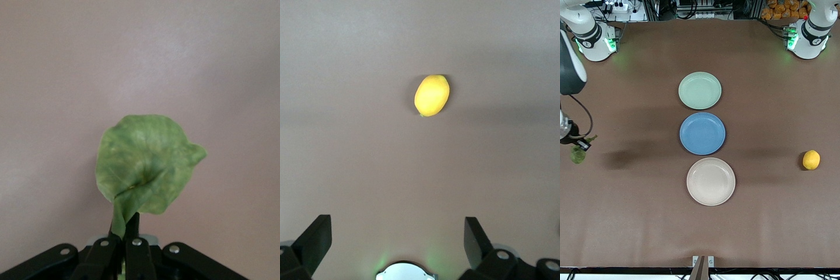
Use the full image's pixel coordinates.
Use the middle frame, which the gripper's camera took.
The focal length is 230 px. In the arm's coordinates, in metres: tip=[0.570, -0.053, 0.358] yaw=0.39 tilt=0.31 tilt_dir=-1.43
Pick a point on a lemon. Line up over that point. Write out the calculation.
Lemon: pixel (432, 95)
Spot straight below the gripper: (419, 113)
Offset right in the picture: about 0.026 m
Offset up in the picture: about 0.038 m
Picture right, in the arm's axes = (cos(yaw), sin(yaw)) = (cos(0.39), sin(0.39)) = (0.925, 0.380)
Picture up, in the arm's axes = (-sin(yaw), cos(yaw)) = (-0.380, 0.925)
Move = offset right * picture right + offset up * picture up = 0.026 * (0.925, 0.380) + 0.038 * (-0.380, 0.925) = (0.010, 0.045) m
Target = tip + move = (0.570, -0.053) + (0.010, 0.045) = (0.580, -0.008) m
Length of the move = sqrt(0.010^2 + 0.045^2) = 0.046 m
Lined up to begin with (within 0.02 m)? 0.046 >= 0.02, so no
